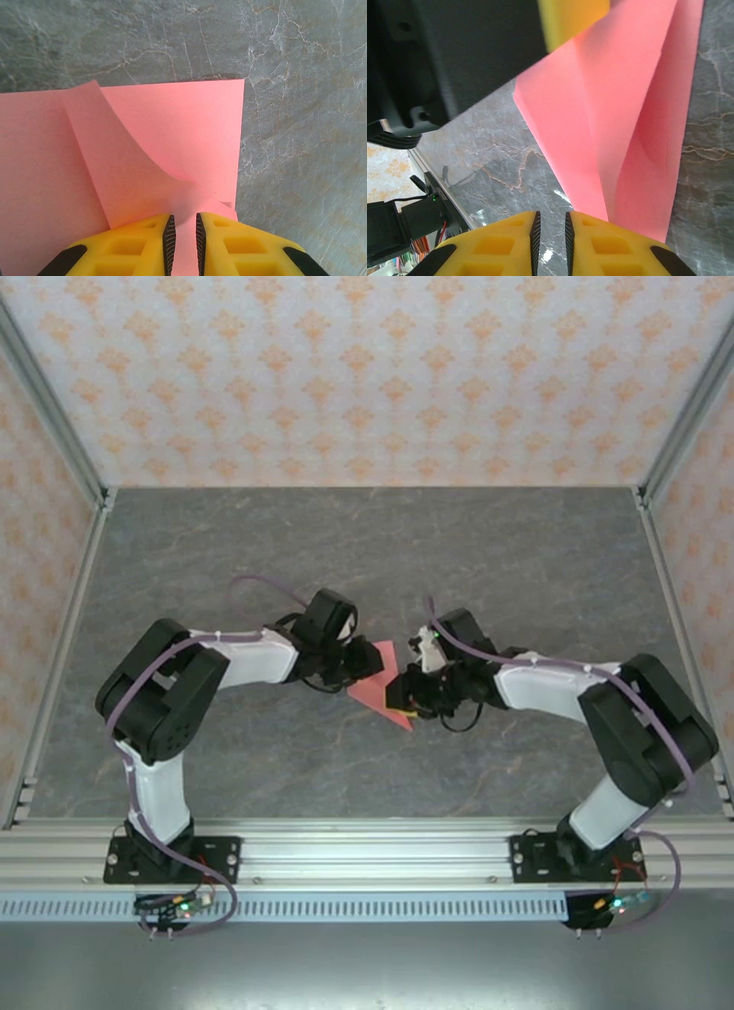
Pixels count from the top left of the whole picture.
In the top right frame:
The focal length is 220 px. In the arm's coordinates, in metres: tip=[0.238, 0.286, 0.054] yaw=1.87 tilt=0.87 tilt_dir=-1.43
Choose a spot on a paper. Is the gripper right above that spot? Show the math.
Paper: at (625, 115)
Where the gripper would land: (605, 190)
Gap right in the image ≈ 0.006 m
Gap up in the image ≈ 0.041 m
Image right, in the arm's axes = (cos(yaw), sin(yaw)) = (cos(1.87), sin(1.87)) = (-0.295, 0.956)
Image up, in the arm's axes = (-sin(yaw), cos(yaw)) = (-0.956, -0.295)
Move = gap right · image right + gap up · image up = 0.006 · (-0.295, 0.956) + 0.041 · (-0.956, -0.295) = (-0.041, -0.006) m
New position = tip + move = (0.238, 0.286) + (-0.041, -0.006) = (0.197, 0.280) m
Distance to move = √((-0.041)² + (-0.006)²) = 0.041 m
Lined up (within 0.02 m)? 0.041 ≥ 0.02, so no
